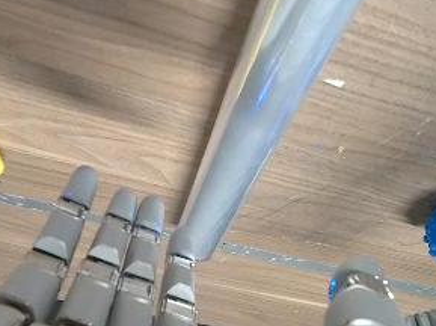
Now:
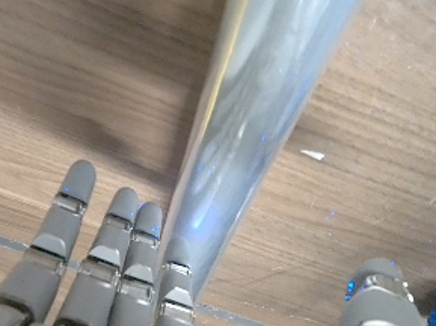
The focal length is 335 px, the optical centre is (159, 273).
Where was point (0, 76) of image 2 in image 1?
[48, 34]
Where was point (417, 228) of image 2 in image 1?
[419, 142]
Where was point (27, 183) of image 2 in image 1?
[64, 141]
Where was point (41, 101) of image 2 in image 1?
[86, 56]
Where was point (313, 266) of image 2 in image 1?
[327, 190]
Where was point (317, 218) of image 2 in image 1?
[334, 143]
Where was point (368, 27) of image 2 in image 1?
out of view
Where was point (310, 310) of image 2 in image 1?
[321, 233]
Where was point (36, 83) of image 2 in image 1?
[83, 39]
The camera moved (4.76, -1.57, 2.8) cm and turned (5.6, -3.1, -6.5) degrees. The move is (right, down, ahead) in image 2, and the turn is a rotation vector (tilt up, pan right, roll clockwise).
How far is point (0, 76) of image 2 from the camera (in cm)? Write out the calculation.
Match in image 1: (48, 34)
Lens distortion: small, but non-square pixels can throw off triangulation
Depth by eye ≈ 18.8 cm
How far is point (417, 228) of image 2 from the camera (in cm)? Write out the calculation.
Match in image 1: (419, 142)
Lens distortion: small, but non-square pixels can throw off triangulation
Depth by eye ≈ 21.4 cm
